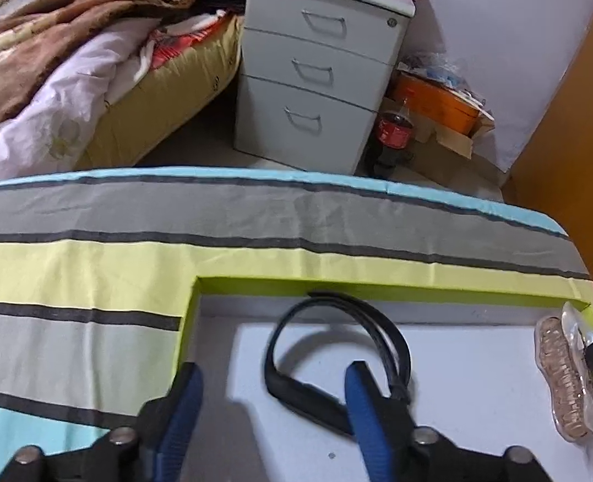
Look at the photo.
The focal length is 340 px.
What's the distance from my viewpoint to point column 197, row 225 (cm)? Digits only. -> 19.2
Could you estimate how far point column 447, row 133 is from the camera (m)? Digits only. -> 0.975
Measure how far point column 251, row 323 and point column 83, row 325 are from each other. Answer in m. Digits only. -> 0.086
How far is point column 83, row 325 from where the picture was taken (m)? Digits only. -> 0.140
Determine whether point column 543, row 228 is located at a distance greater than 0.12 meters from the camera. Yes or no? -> yes
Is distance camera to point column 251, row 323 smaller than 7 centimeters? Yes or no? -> no
